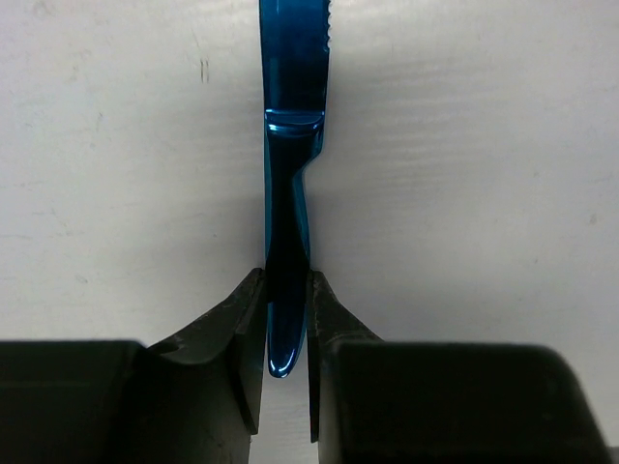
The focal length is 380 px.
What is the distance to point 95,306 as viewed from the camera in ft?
0.528

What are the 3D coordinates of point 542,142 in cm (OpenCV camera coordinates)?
(8.0, -3.1, 12.5)

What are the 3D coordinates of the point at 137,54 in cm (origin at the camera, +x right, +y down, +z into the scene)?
(-5.1, -5.6, 11.6)

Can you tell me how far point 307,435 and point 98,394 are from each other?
0.188m

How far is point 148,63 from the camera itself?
117mm

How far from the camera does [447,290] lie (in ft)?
0.501

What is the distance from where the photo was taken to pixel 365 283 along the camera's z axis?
152 mm

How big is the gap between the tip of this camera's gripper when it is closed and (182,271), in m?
0.043

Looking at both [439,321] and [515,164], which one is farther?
[439,321]

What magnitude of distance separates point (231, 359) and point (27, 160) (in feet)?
0.376

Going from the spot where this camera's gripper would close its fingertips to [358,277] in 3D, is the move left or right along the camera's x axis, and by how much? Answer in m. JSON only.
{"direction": "right", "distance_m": 0.028}

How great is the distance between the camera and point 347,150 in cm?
12.8

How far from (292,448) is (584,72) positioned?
0.677ft

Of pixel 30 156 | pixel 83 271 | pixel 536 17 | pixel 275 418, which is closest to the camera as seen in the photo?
pixel 536 17

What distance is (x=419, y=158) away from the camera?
12.8cm

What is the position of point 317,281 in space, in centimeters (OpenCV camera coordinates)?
(0.5, 1.5, 12.6)

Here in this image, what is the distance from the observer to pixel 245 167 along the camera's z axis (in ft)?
0.431

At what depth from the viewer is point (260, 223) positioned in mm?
141

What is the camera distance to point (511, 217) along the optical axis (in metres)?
0.137

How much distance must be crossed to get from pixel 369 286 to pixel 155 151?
0.095 metres

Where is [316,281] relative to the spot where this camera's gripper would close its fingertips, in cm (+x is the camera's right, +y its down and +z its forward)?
(1.0, -0.1, -2.3)

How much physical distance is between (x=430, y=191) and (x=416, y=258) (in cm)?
2.7

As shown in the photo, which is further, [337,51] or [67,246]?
[67,246]

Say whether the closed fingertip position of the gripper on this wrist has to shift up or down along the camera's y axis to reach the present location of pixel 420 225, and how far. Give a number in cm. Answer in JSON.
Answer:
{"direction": "up", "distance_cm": 2.0}

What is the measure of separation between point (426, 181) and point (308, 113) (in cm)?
4.7

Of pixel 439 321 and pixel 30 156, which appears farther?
pixel 439 321

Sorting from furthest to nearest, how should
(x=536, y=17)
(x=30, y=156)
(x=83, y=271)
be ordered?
(x=83, y=271) → (x=30, y=156) → (x=536, y=17)
